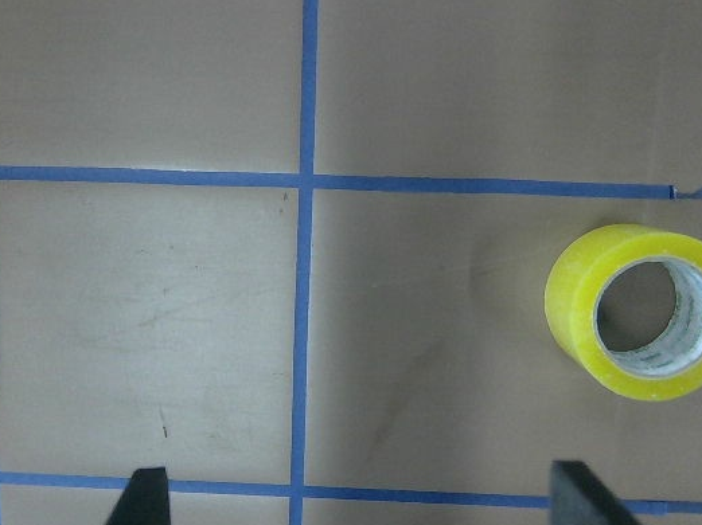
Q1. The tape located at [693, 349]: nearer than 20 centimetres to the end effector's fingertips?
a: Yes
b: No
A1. b: No

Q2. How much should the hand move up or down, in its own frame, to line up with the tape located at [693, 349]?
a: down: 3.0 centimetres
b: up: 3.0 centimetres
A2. a: down: 3.0 centimetres

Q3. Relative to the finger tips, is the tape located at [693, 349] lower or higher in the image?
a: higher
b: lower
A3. a: higher

